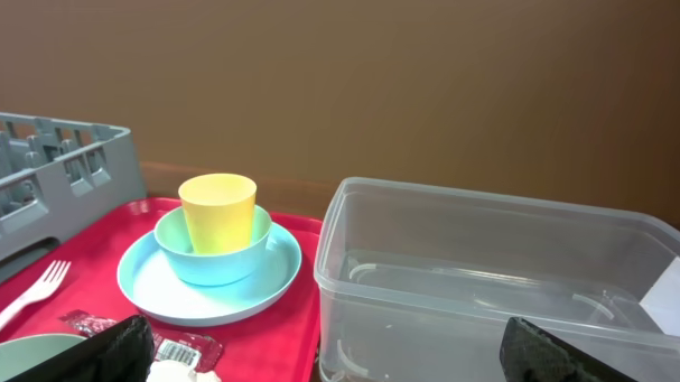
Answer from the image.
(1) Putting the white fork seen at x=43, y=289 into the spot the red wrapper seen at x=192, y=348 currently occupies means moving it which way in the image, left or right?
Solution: right
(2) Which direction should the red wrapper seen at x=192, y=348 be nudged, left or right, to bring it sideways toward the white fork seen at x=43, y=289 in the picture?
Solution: left
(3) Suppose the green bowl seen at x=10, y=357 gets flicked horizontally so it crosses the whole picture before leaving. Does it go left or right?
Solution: right
